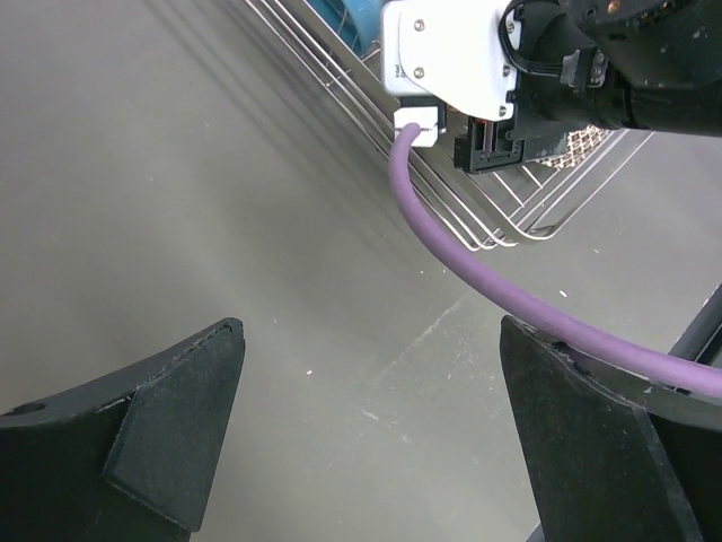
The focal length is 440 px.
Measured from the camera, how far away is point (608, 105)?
8.19 inches

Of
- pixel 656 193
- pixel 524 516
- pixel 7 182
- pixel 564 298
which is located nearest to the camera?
pixel 7 182

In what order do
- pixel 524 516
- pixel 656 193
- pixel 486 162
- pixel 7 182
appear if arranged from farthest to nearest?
pixel 656 193 > pixel 524 516 > pixel 7 182 > pixel 486 162

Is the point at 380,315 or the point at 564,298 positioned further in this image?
the point at 564,298

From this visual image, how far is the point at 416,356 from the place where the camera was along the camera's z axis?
0.376 metres

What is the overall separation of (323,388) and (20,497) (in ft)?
0.988

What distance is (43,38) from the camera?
1.182 ft

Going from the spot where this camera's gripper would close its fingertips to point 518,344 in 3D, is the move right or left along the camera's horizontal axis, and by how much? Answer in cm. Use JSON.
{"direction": "right", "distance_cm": 4.4}

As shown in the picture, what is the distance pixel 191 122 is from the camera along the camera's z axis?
373mm

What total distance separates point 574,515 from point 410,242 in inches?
12.26

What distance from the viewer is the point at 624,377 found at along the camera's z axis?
0.092m

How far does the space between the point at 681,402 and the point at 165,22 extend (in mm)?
458

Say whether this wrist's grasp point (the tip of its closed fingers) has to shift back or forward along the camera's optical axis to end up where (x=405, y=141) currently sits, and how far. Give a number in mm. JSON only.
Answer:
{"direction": "forward", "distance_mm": 47}

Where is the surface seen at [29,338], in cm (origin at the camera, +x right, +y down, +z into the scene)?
(-24.3, 4.8, 31.5)

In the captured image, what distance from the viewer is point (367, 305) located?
375 mm

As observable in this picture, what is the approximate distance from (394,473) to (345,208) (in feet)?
0.736

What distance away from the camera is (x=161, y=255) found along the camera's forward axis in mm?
346

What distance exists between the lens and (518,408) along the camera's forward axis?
13.0cm

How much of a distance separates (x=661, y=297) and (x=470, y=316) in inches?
8.46

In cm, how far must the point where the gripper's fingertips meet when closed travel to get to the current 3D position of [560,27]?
18.7

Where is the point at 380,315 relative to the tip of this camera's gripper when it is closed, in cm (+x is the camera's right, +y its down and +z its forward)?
(1.1, 1.8, 22.7)

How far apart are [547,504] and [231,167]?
34.2cm

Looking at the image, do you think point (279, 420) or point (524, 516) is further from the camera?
point (524, 516)

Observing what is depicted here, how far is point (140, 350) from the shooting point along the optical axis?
32.9cm

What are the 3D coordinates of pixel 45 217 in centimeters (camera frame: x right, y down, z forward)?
(-24.6, -4.2, 33.3)

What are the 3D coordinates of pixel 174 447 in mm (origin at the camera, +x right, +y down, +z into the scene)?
(-43, 40, 99)

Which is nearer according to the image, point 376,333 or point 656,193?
point 376,333
